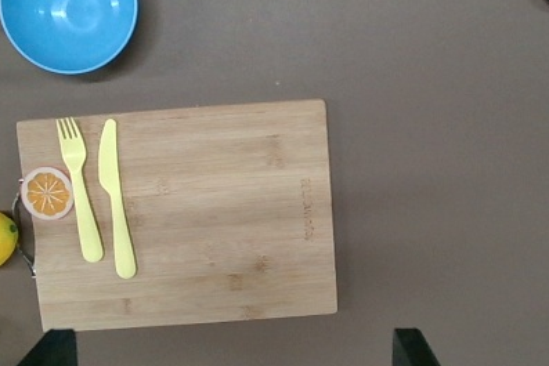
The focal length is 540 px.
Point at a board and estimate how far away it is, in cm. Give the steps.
Location: (223, 216)
Endpoints: (22, 227), (331, 206)
Span in pixels = sqrt((331 - 22)^2 + (227 - 206)^2) = 310 px
Real span: about 34.0 cm
Distance from the camera = focal length * real span / span in pixels = 540 * 34.0 / 310 = 59.2 cm
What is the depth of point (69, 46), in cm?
55.1
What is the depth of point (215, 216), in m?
0.578
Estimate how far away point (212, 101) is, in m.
0.577
